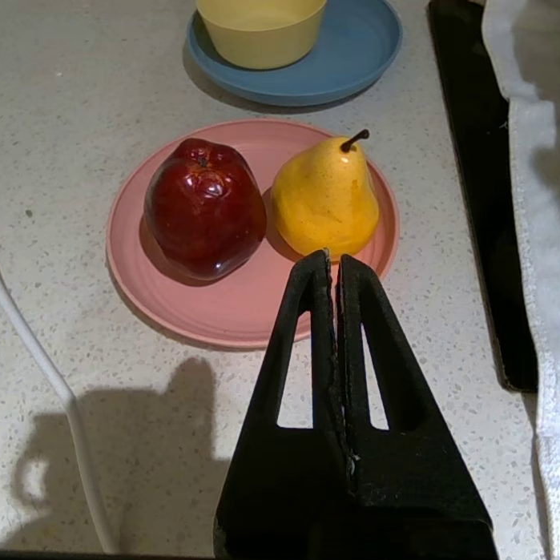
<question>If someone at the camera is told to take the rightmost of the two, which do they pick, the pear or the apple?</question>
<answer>the pear</answer>
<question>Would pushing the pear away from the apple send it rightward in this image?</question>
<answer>yes</answer>
